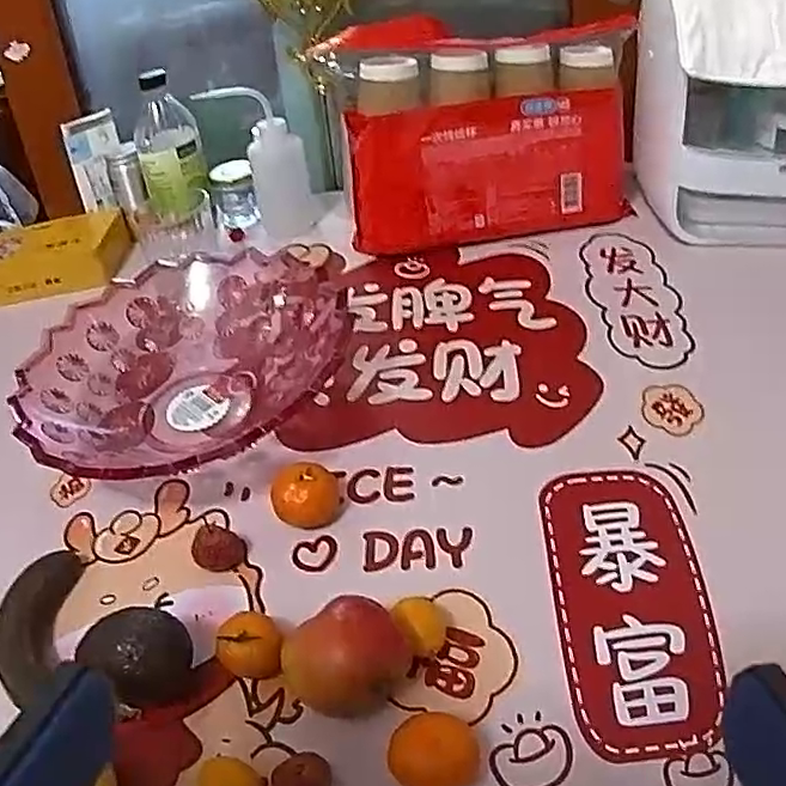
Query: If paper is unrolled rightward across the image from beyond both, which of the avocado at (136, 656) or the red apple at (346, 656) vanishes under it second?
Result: the red apple
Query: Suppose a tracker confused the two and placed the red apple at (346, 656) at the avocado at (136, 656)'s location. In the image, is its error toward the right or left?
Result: left
